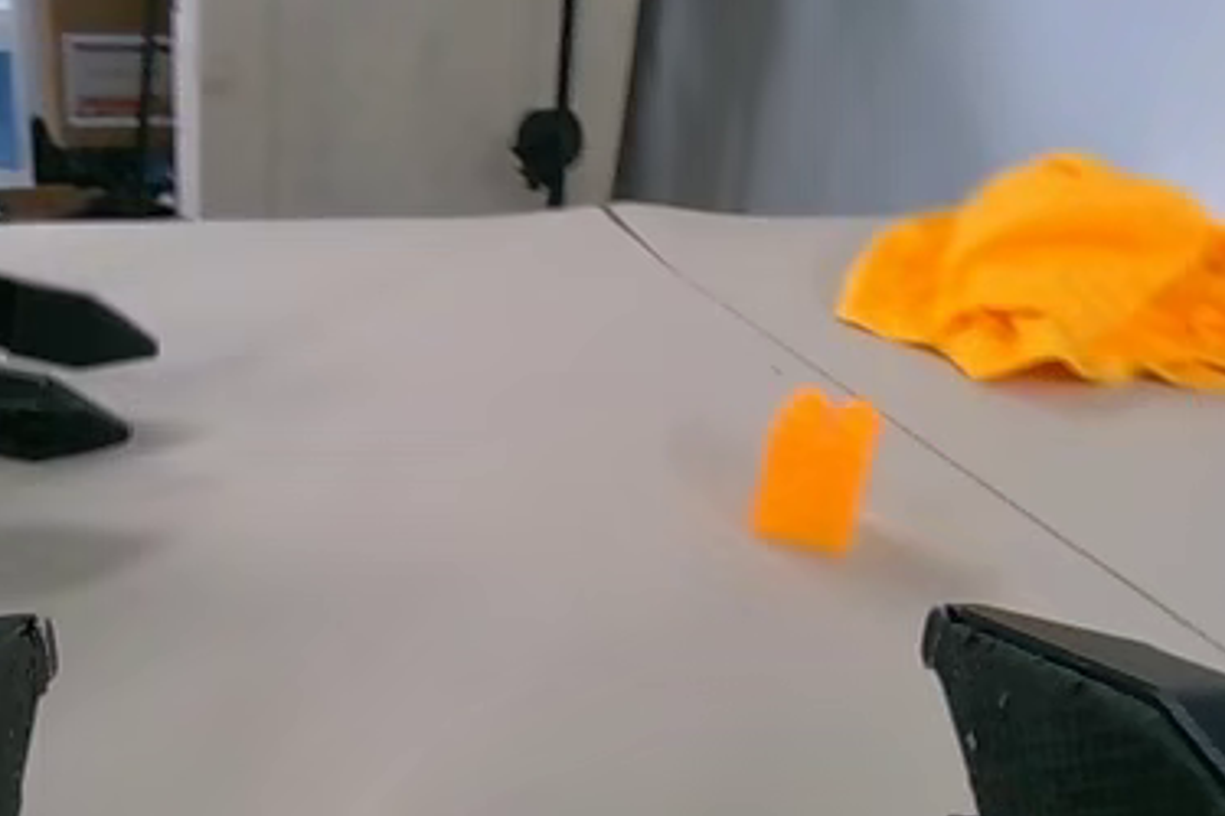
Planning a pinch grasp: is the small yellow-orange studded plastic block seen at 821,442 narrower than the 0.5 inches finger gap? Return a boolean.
false
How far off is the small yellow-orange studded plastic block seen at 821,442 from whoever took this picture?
about 15 inches
